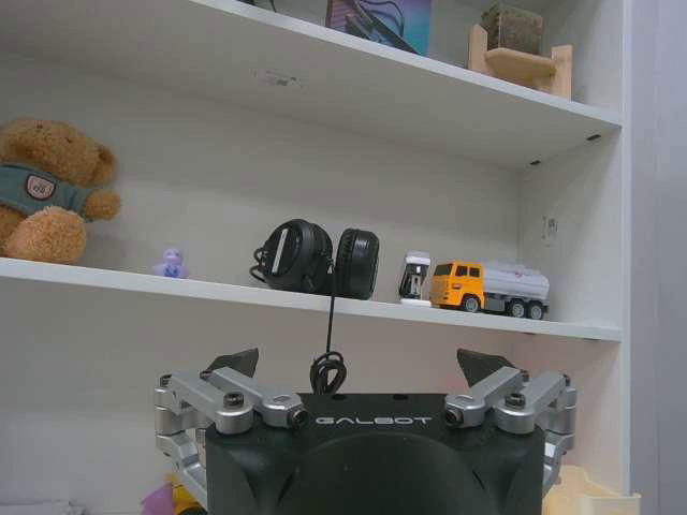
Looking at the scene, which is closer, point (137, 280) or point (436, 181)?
point (137, 280)

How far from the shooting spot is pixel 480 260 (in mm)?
846

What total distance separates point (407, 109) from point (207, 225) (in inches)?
14.99

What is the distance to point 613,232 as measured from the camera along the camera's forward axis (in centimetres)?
66.1

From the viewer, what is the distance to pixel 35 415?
610mm

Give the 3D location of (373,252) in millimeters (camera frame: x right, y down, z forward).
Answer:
(45, -10, 548)

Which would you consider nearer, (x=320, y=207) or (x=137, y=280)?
(x=137, y=280)

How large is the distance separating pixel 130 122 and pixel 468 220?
0.64 m

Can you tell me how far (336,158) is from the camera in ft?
2.55

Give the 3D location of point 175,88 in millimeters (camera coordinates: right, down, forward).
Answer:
(-270, -285, 693)

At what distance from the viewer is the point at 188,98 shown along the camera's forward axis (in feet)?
2.32

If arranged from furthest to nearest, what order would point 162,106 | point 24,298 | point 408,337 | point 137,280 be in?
point 408,337 → point 162,106 → point 24,298 → point 137,280

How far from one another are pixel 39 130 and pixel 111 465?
1.608 ft

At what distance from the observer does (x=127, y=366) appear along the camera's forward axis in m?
0.65

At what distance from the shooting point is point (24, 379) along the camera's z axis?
0.61 m

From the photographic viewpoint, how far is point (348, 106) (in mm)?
698

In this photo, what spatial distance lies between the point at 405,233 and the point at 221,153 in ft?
1.19

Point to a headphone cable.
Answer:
(330, 338)
